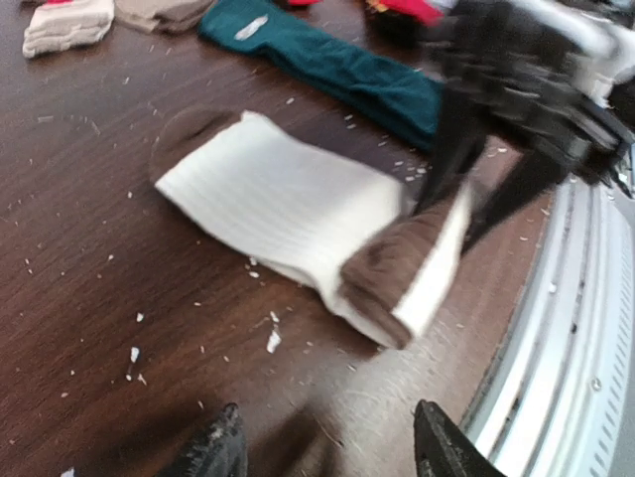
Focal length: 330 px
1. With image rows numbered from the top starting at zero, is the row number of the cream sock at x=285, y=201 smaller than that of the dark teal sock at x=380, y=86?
No
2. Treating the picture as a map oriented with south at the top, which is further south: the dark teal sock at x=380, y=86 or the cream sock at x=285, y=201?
The dark teal sock
